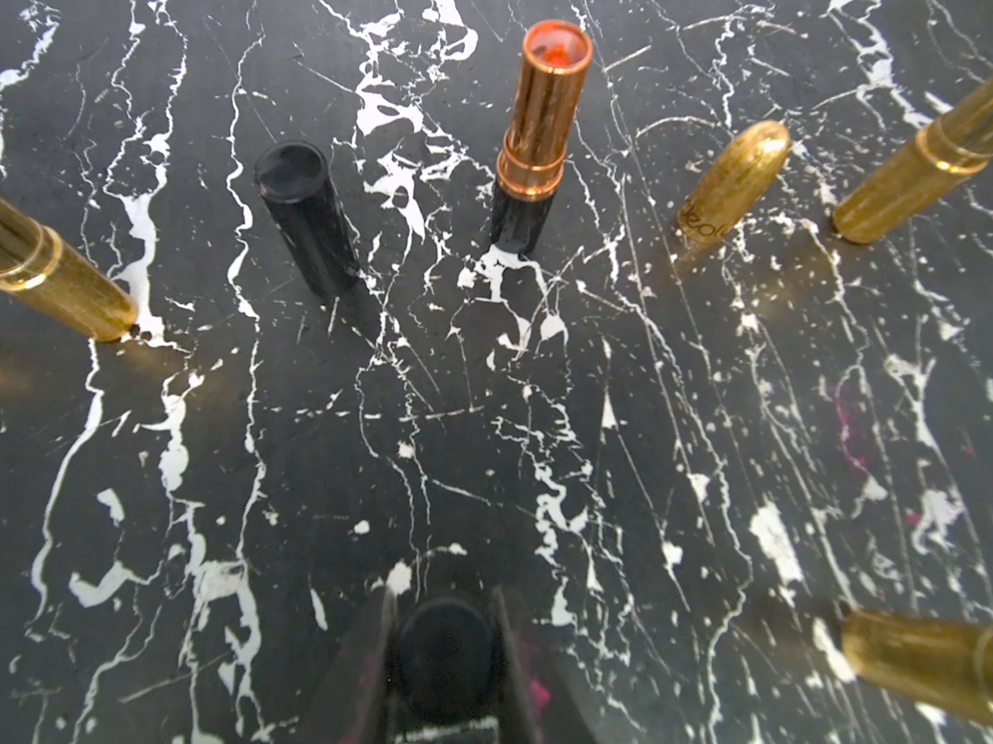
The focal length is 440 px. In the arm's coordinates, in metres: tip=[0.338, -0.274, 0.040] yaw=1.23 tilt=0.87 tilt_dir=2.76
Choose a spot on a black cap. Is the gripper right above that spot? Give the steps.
Black cap: at (446, 649)
Where the gripper would land: (445, 601)
Offset right in the picture ≈ -0.002 m
Offset up in the picture ≈ -0.003 m
Picture right, in the arm's axes = (cos(yaw), sin(yaw)) = (cos(1.23), sin(1.23)) = (0.334, 0.942)
Picture up, in the arm's axes = (-sin(yaw), cos(yaw)) = (-0.942, 0.334)
Move = offset right × picture right + offset up × picture up = -0.002 × (0.334, 0.942) + (-0.003) × (-0.942, 0.334) = (0.002, -0.003) m
New position = tip + move = (0.338, -0.274) + (0.002, -0.003) = (0.340, -0.277) m
Length of the move = √(0.002² + (-0.003)²) = 0.004 m
Lined up (within 0.02 m)? 0.004 < 0.02, so yes
